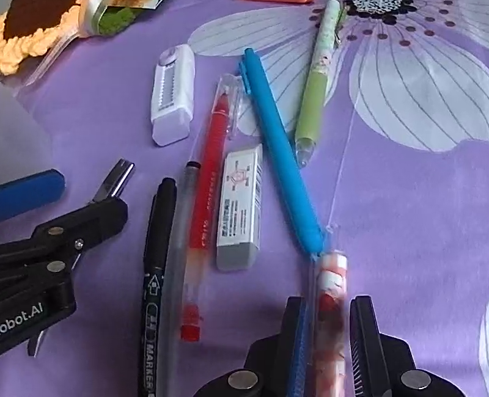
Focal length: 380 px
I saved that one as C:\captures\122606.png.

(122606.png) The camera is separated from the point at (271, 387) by 7.6 cm.
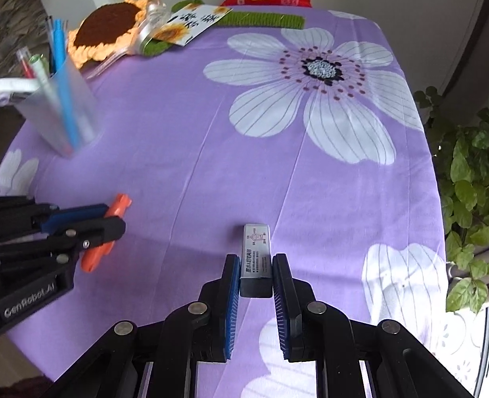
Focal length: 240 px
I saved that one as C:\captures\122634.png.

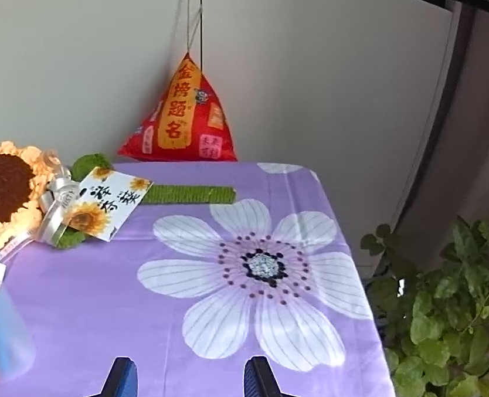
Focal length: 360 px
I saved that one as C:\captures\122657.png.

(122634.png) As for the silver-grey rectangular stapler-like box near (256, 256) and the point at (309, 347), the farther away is the silver-grey rectangular stapler-like box near (256, 256).
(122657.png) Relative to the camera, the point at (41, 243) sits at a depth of 38.2 cm.
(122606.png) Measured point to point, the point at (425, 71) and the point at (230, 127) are 10.6 cm apart.
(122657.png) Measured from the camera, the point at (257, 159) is 79.8 cm away.
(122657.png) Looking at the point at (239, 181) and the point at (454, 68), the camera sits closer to the point at (239, 181).
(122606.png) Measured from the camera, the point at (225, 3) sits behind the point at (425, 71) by 10.1 cm.
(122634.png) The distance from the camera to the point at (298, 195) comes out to 17.4 cm.
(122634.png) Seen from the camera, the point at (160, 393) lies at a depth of 4.3 cm.
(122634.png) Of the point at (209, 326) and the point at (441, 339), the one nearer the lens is the point at (209, 326).
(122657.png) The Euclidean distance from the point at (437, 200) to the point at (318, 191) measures 50.6 cm.
